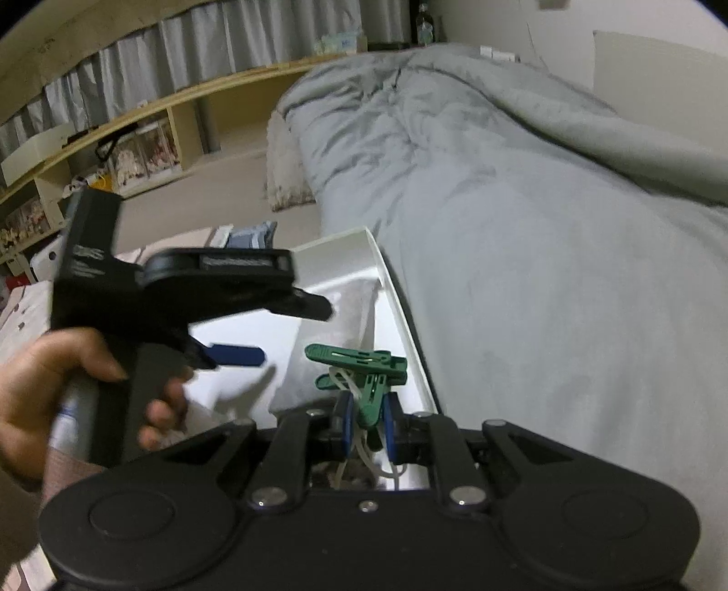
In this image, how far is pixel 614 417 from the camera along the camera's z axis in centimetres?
10.8

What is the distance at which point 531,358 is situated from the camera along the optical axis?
0.507 feet

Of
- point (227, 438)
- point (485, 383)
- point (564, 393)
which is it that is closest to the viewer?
point (227, 438)

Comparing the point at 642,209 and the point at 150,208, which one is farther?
the point at 150,208

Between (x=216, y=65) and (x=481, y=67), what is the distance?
109.2 centimetres

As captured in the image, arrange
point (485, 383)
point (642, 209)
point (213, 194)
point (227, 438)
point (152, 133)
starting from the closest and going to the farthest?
1. point (227, 438)
2. point (485, 383)
3. point (642, 209)
4. point (213, 194)
5. point (152, 133)

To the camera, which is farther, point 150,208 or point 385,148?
point 150,208

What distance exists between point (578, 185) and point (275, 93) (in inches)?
48.29

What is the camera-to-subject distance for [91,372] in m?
0.12

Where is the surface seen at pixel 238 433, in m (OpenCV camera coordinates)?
(-0.035, 0.030, 0.080)

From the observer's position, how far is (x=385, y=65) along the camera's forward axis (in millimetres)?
659

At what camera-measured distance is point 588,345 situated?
13.7 cm

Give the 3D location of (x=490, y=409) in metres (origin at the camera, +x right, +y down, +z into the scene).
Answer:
(0.059, 0.047, 0.159)

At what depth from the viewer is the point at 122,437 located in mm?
125

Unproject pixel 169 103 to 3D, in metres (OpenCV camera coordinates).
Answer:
(-0.660, -0.692, 0.791)

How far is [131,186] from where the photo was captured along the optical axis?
98.5 centimetres

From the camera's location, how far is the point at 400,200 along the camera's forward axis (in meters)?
0.38

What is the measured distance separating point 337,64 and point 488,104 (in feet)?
1.24

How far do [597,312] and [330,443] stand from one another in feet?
0.48

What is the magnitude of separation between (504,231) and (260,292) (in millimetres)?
172

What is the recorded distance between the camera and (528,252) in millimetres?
201

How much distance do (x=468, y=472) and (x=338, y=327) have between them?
9.16 inches

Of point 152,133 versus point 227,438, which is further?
point 152,133
